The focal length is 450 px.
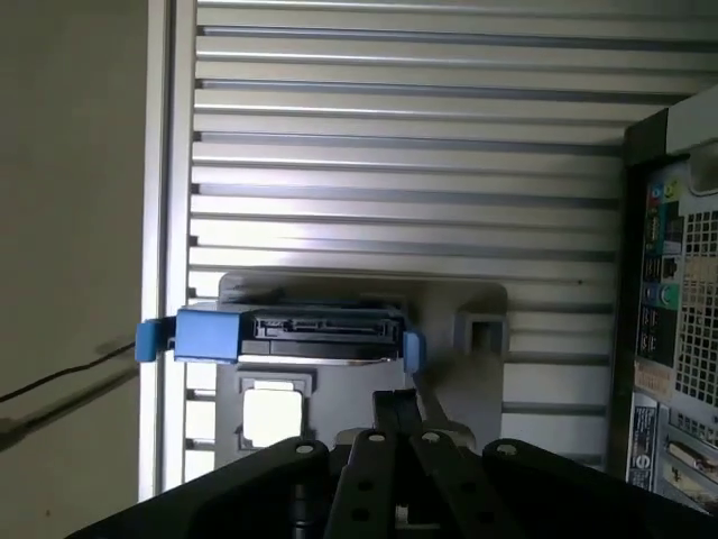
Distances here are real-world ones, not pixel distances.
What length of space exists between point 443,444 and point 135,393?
1271 mm

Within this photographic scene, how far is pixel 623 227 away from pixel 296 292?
0.25m

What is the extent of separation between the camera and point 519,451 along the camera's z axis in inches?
4.11

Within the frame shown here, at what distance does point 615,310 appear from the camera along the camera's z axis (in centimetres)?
33.4

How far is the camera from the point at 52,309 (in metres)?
1.18

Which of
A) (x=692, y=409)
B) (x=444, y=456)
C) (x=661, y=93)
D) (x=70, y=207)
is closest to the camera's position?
(x=444, y=456)

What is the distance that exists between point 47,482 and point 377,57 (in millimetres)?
1422

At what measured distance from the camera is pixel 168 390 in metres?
0.35

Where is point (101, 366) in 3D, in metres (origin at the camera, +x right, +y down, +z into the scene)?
(-0.689, 0.244, 1.183)

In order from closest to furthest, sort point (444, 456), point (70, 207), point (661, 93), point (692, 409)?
point (444, 456) < point (692, 409) < point (661, 93) < point (70, 207)

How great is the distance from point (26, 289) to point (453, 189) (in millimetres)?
1284

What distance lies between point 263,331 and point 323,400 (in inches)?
6.51

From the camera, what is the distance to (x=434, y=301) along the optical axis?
33.5cm

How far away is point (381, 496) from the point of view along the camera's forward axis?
85 millimetres

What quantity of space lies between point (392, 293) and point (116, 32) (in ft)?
4.07

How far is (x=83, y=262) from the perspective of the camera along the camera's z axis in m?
1.17

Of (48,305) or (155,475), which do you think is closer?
(155,475)

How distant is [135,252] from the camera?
46.00 inches

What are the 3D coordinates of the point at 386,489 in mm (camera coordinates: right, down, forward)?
(6, 42, 88)

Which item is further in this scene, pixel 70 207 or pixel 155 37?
pixel 70 207

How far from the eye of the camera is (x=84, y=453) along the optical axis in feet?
3.92

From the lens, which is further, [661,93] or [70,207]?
[70,207]

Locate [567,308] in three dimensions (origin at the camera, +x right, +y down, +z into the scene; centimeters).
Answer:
(15.9, 2.5, 33.7)
